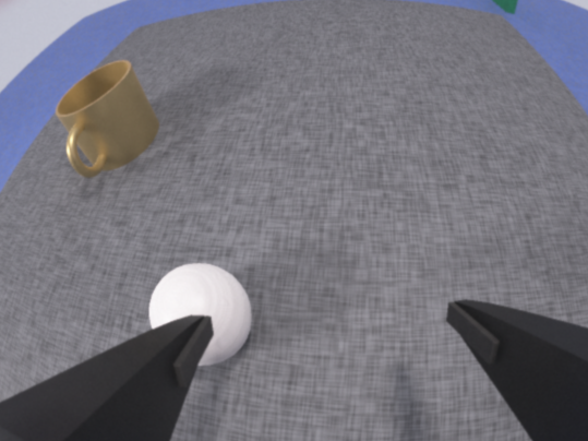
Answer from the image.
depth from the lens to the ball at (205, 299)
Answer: Depth: 5.4 in.
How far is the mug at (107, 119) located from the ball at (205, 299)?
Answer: It comes to 8.1 in.
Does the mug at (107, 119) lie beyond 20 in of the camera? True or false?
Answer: false
